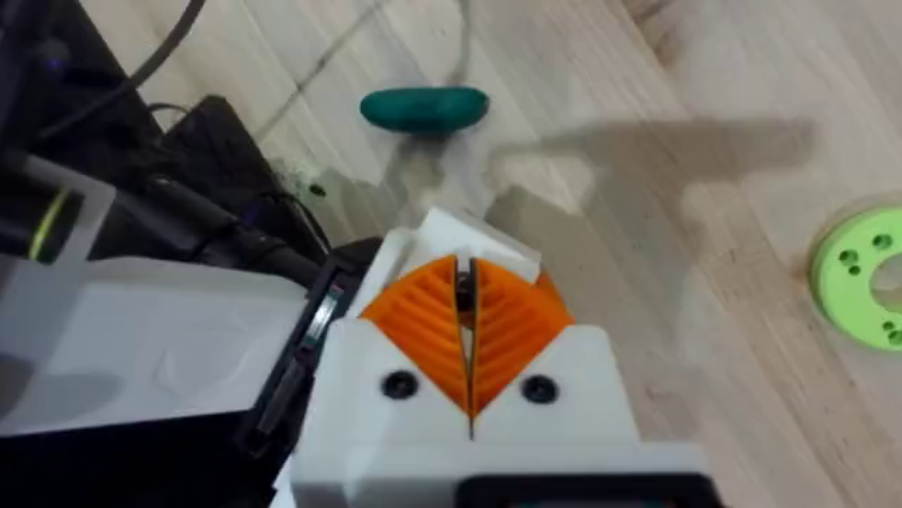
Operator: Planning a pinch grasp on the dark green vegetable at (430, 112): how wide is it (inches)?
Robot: About 1.2 inches.
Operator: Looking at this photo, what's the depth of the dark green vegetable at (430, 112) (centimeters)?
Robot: About 34.6 centimeters.
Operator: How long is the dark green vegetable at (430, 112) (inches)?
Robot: About 3.5 inches.
